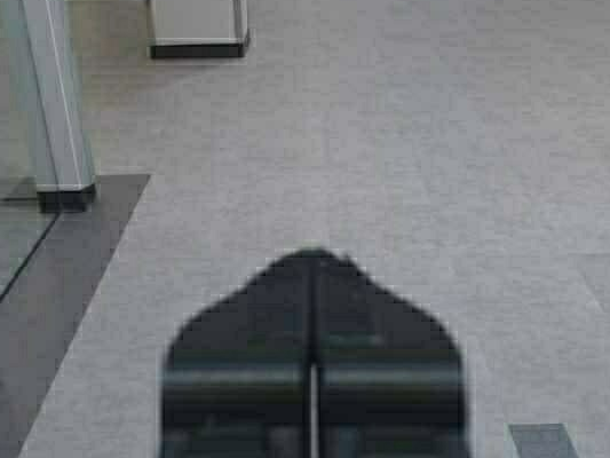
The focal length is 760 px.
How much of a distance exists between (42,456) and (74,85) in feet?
4.076

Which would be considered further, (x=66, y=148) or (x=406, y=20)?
(x=406, y=20)

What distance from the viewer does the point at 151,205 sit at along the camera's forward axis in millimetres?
2713

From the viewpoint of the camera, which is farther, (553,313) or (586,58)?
(586,58)

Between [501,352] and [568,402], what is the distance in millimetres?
224

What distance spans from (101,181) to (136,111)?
820mm

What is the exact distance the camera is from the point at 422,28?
500.3 cm

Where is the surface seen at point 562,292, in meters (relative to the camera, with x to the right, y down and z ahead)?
(0.730, 0.180, 2.120)

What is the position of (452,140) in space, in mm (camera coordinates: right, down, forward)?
(626, -377, 3192)

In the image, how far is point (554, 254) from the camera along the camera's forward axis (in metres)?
2.311

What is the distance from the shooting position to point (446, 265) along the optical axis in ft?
7.463

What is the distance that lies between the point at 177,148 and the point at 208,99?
2.102 ft

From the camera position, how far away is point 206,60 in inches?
173.34

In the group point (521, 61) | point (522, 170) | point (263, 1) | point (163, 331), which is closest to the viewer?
point (163, 331)

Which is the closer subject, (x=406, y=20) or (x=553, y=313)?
(x=553, y=313)

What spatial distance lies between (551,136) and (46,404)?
2.326 metres

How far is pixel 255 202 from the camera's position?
270.7cm

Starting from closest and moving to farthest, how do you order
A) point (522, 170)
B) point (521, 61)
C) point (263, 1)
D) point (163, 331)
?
point (163, 331) < point (522, 170) < point (521, 61) < point (263, 1)

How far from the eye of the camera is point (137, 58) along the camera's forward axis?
175.94 inches

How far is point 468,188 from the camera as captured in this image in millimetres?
2758

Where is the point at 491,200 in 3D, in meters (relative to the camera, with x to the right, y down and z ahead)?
(0.660, -0.100, 2.656)

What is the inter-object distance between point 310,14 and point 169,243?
3.372 m

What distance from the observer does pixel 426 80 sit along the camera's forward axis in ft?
12.940
